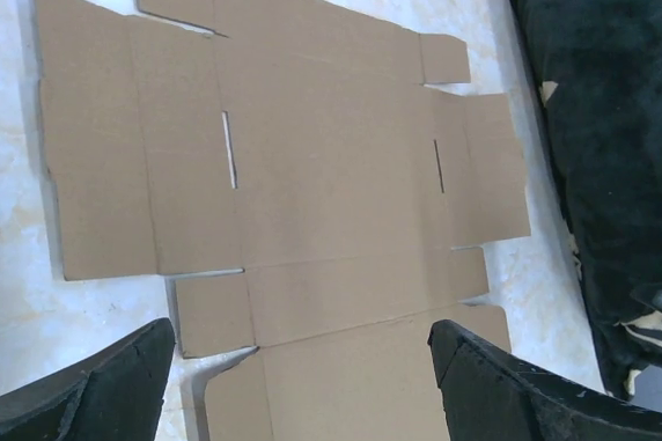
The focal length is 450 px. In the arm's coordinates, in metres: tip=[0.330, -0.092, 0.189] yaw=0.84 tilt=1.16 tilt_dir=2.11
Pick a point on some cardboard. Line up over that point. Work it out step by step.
Cardboard: pixel (281, 148)
Going straight down, the gripper lands at: (158, 348)
Error right in the picture ≈ 0.089 m
Error up in the picture ≈ 0.163 m
Picture right, in the arm's axes = (cos(yaw), sin(yaw)) = (cos(0.84), sin(0.84)) = (0.667, 0.745)
Picture up, in the arm's axes = (-sin(yaw), cos(yaw)) = (-0.745, 0.667)
Move = error right × picture right + error up × picture up = 0.089 × (0.667, 0.745) + 0.163 × (-0.745, 0.667) = (-0.062, 0.175) m
Goal = tip + move = (0.330, -0.092) + (-0.062, 0.175) = (0.268, 0.083) m
Length of the move = √((-0.062)² + 0.175²) = 0.186 m
Lined up before the move (within 0.02 m)? 0.186 ≥ 0.02, so no
